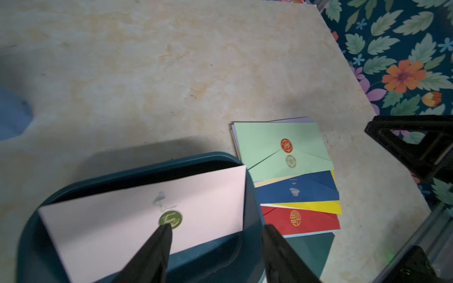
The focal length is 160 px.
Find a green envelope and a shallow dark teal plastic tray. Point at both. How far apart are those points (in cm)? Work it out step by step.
Green envelope: at (282, 149), depth: about 32.7 cm
Shallow dark teal plastic tray: at (227, 260), depth: about 23.4 cm
Gap in the image plane: about 18.9 cm
Depth gap = 32.7 - 23.4 = 9.3 cm
Straight-line distance = sqrt(gap in the image plane^2 + depth gap^2) = sqrt(18.9^2 + 9.3^2) = 21.1 cm
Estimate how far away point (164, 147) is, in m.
0.266
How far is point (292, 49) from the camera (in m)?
0.461
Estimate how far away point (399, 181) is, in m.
0.432
